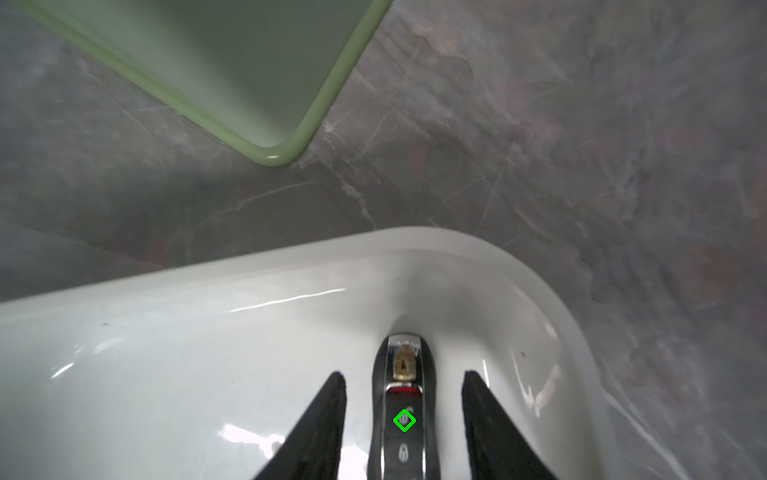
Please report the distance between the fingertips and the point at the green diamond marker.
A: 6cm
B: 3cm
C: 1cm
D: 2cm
B: 3cm
